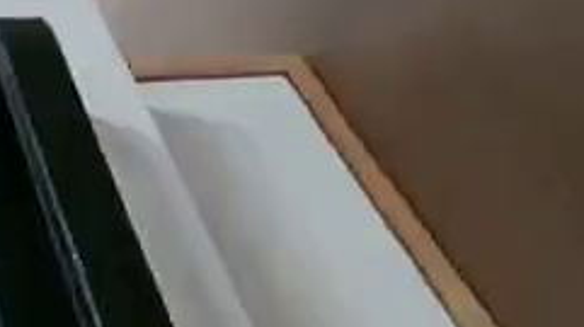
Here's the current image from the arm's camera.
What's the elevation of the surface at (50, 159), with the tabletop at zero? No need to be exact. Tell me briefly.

Its height is 16cm.

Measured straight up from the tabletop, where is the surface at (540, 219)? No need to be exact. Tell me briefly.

Its height is 0cm.

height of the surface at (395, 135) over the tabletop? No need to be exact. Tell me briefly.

It's 0cm up.

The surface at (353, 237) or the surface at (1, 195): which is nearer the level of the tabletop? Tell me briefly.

The surface at (353, 237) is lower.

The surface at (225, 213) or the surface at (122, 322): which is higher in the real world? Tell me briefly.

The surface at (122, 322) is higher.

